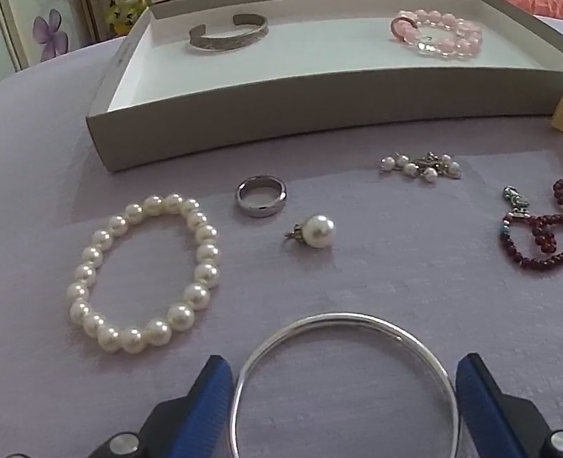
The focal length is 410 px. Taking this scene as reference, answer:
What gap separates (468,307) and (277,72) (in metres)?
0.199

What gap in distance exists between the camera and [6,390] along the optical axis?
0.126 meters

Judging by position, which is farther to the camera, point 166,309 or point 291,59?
point 291,59

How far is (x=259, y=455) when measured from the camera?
0.351 feet

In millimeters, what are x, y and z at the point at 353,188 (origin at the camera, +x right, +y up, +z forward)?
(32, 18, 179)

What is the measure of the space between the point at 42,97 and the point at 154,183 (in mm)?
204

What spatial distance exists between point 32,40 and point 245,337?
1.660m

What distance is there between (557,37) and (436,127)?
0.171 m

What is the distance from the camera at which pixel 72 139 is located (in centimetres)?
23.9

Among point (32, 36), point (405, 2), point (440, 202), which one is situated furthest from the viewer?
point (32, 36)

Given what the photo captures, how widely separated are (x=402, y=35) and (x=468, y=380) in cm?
28.0

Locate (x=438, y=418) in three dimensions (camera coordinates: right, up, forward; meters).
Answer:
(0.047, -0.057, 0.108)

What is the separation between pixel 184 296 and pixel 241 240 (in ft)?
0.114

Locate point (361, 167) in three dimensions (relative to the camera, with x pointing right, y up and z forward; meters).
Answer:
(0.037, 0.029, 0.188)

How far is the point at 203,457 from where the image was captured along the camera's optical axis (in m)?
0.083

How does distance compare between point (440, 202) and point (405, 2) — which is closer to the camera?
point (440, 202)

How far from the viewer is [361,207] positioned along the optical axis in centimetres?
17.1

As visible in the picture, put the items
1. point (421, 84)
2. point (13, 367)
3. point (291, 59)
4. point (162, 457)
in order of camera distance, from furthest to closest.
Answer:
1. point (291, 59)
2. point (421, 84)
3. point (13, 367)
4. point (162, 457)

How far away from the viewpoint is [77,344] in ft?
0.454

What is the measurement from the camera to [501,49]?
0.287m

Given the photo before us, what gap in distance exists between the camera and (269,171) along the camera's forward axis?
0.632 feet

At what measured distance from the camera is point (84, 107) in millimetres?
269

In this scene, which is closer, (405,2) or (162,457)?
(162,457)
